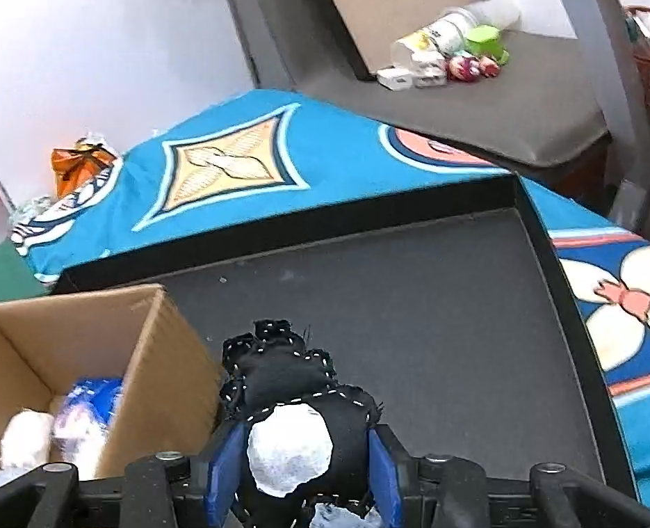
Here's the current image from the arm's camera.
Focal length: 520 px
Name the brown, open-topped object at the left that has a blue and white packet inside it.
A cardboard box
depth of pixel (144, 37)
Roughly is fine.
I'd say 56 inches.
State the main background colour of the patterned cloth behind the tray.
Bright blue
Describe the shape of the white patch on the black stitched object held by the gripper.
It is roughly round, with a slightly uneven edge.
nearer the camera? pixel (186, 328) or the black tray at (429, 337)
Pretty sure it's pixel (186, 328).
